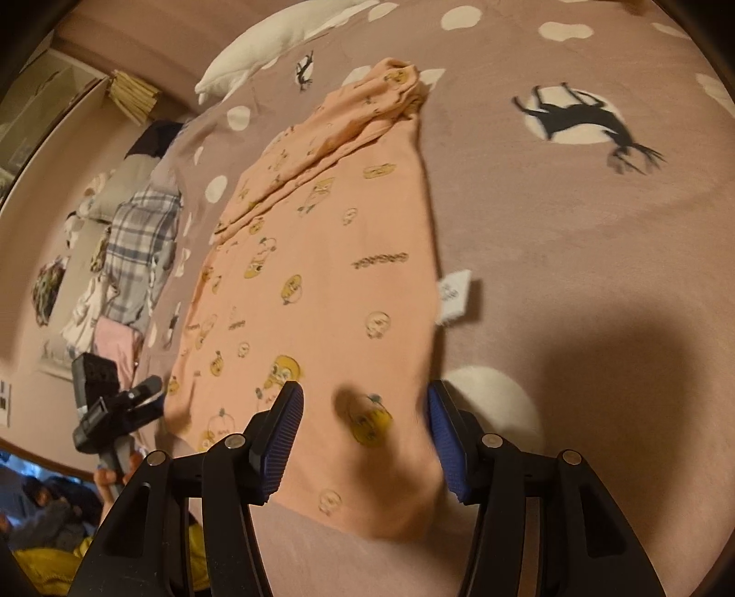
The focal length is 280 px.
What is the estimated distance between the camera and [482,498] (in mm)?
60

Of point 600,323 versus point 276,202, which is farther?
point 276,202

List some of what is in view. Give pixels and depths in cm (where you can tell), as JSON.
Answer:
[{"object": "white plush toy", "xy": [271, 41]}, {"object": "white label", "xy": [453, 296], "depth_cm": 10.8}]

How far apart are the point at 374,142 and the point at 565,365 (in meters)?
0.215

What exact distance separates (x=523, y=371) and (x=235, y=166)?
628 millimetres

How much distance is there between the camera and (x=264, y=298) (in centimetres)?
21.1

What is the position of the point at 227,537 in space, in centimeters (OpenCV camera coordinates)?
(-2.9, 4.6, 4.0)

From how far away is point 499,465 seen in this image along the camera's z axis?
0.063 metres

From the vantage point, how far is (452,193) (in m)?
0.134

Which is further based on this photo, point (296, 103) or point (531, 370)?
point (296, 103)

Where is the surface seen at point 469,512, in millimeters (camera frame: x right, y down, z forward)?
(37, 70, 79)

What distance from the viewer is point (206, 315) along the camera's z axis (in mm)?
288

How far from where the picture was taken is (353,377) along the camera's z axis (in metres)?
0.129

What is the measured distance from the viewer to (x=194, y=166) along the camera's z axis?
561mm

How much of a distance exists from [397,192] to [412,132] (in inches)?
2.40

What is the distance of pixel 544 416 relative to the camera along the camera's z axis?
0.252 feet

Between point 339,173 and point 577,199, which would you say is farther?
point 339,173

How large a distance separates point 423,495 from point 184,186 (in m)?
0.849
